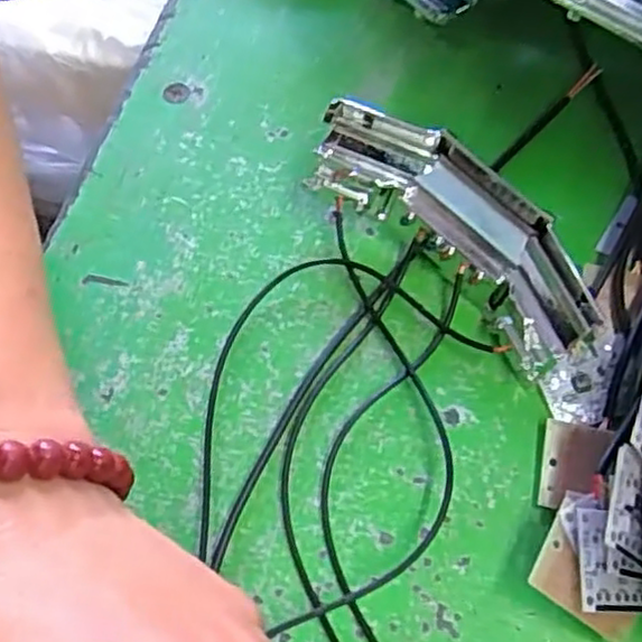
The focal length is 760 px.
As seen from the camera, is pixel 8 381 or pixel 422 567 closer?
pixel 8 381

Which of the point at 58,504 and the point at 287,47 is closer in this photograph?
the point at 58,504

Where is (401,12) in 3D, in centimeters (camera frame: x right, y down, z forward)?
(3.1, -11.7, 29.7)

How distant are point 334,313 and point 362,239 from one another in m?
0.029

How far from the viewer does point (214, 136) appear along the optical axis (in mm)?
273

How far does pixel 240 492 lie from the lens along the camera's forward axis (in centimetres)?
21.8

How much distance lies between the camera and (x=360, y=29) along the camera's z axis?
294mm

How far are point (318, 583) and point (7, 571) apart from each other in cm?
8.9

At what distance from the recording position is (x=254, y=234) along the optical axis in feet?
0.839

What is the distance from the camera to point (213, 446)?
0.734ft

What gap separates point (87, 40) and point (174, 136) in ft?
0.276

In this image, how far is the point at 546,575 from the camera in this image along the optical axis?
0.193m

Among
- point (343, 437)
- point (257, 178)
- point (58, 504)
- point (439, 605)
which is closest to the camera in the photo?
point (58, 504)

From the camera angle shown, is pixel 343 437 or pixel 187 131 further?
pixel 187 131

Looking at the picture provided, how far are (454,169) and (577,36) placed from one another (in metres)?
0.093

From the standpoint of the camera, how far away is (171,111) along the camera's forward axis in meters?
0.279

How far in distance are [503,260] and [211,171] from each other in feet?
0.345

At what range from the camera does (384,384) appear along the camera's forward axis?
230 millimetres

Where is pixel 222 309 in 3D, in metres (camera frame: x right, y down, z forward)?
(-0.031, -0.004, 0.243)

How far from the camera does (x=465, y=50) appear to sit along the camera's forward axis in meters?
0.289

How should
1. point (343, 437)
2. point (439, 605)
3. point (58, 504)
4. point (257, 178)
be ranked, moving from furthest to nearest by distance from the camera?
1. point (257, 178)
2. point (343, 437)
3. point (439, 605)
4. point (58, 504)

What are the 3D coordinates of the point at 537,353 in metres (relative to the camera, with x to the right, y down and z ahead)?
(0.062, 0.009, 0.221)

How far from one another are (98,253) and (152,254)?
1.9 centimetres
